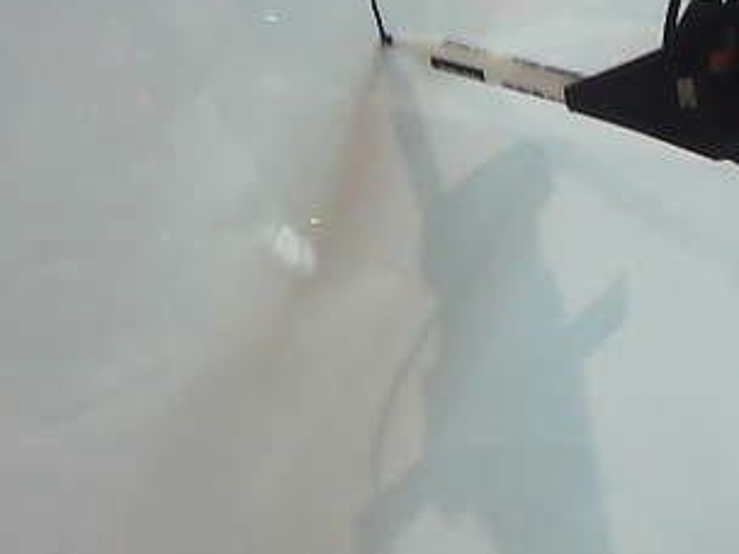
true distance the spot at pixel <40, 15> to the spot at pixel <531, 489> = 36 cm.
true distance the spot at pixel <246, 37> to the spot at pixel <489, 142> = 14 cm.
true distance the spot at pixel <696, 8> to the spot at pixel <414, 151> = 19 cm.
the spot at pixel <696, 8> distance from viewpoint = 40 cm.
